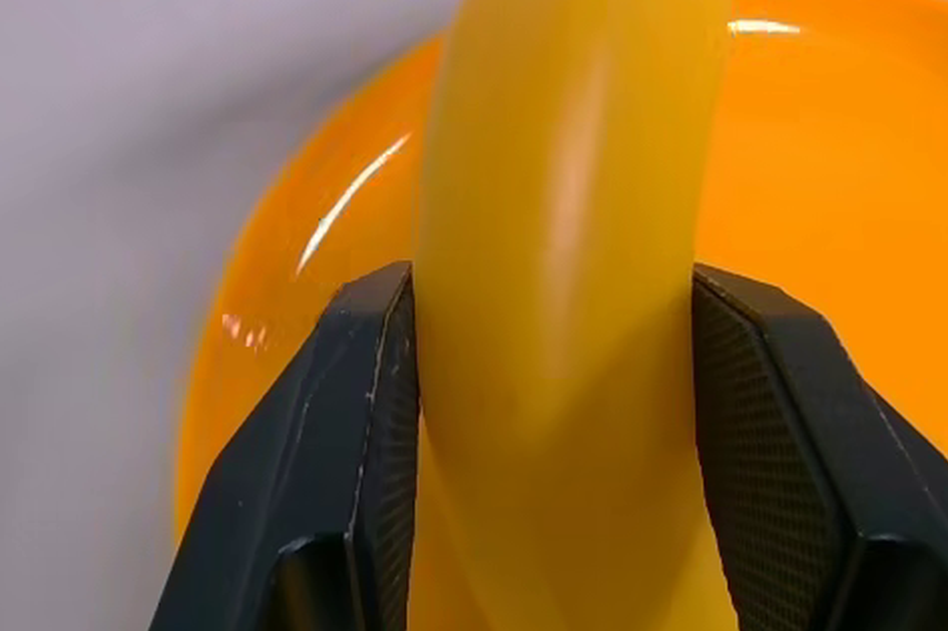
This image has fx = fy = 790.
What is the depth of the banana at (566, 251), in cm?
9.1
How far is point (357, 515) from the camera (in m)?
0.061
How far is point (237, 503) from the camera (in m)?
0.062
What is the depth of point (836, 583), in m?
0.061
